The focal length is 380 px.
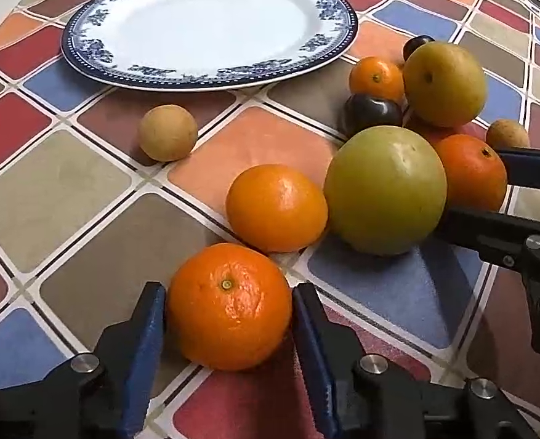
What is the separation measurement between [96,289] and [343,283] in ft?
0.312

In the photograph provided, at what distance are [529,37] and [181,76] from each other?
14.91 inches

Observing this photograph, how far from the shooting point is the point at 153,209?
0.156m

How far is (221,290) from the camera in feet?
0.329

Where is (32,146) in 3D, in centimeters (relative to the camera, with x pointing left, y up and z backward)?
(12.9, 3.9, -17.5)

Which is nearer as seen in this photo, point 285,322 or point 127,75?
point 285,322

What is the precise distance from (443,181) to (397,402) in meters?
0.091

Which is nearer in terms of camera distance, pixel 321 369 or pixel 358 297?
pixel 321 369

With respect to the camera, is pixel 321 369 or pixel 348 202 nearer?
pixel 321 369

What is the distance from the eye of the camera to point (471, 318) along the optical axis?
13.5 centimetres

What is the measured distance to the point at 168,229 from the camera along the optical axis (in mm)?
151

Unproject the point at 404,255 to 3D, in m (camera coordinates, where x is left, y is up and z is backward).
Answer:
(-0.056, -0.015, -0.150)

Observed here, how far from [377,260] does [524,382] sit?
8.5 cm

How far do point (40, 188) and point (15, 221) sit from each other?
2.2 cm

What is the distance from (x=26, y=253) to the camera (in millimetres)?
139

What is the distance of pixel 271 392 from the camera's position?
11.8cm

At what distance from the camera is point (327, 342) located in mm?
89

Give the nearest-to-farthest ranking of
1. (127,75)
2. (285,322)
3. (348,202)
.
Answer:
1. (285,322)
2. (348,202)
3. (127,75)

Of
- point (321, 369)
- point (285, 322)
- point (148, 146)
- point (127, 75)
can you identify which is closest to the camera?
point (321, 369)

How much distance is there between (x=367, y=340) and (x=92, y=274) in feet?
0.353

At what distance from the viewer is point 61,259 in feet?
0.456

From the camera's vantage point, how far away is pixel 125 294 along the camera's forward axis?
0.134 meters

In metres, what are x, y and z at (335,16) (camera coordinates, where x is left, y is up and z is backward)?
(-0.051, 0.146, -0.245)
